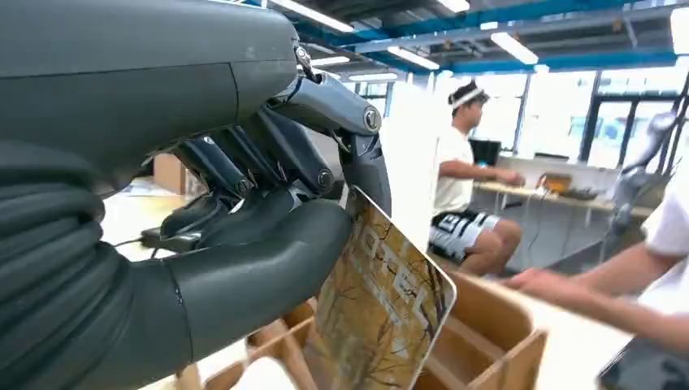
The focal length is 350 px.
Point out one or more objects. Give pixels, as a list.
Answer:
- card (378, 301)

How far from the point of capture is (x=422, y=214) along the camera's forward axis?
61.8 centimetres

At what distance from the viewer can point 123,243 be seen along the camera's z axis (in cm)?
56.0
